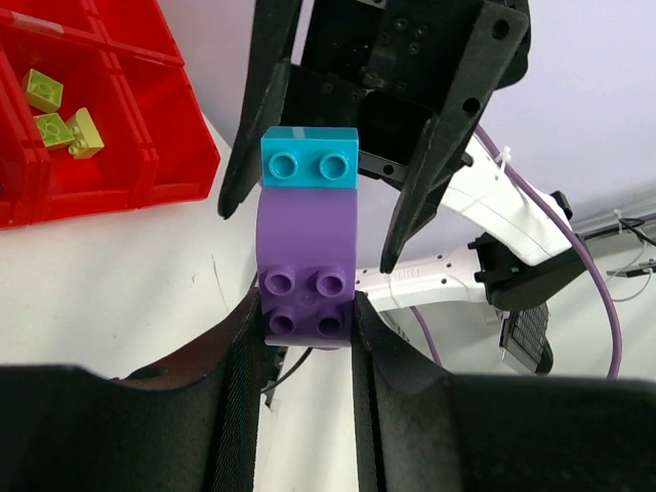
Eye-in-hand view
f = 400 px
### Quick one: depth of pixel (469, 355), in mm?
1226 mm

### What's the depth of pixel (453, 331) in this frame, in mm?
1168 mm

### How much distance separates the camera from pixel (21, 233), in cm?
37.9 cm

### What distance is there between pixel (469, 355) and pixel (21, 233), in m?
1.171 m

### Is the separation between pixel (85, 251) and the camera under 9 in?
nope

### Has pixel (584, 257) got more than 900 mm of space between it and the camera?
nope

